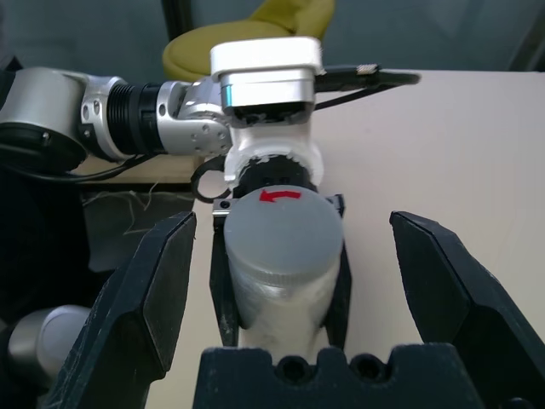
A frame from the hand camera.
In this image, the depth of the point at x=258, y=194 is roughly 15 cm.
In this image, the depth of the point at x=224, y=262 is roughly 18 cm.
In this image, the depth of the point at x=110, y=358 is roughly 7 cm.
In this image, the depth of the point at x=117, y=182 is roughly 118 cm.
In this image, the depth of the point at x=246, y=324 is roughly 17 cm.
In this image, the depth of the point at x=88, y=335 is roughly 7 cm.
